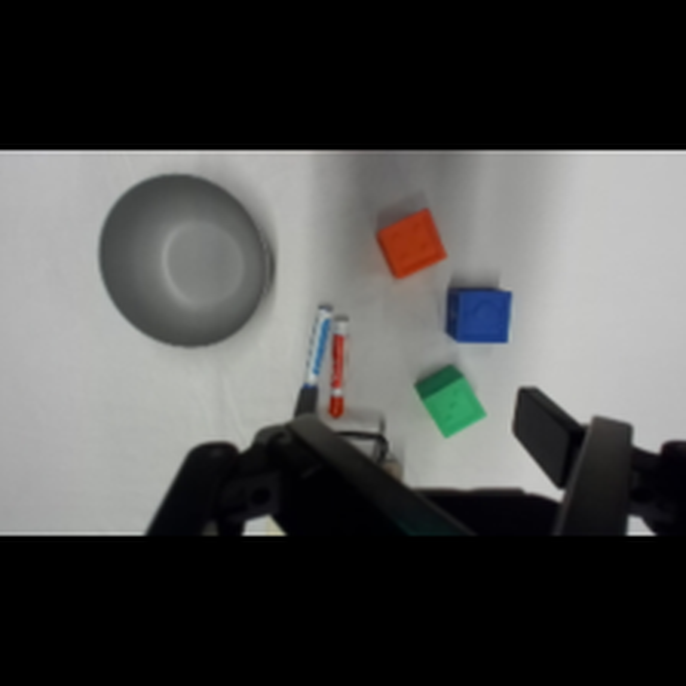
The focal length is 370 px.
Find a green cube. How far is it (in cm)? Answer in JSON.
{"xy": [448, 396], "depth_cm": 41.0}
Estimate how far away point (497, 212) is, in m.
0.417
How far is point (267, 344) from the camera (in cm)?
45.7
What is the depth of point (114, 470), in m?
0.500
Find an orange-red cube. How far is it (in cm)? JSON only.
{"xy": [411, 243], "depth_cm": 38.2}
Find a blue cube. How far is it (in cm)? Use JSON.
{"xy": [476, 316], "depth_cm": 38.9}
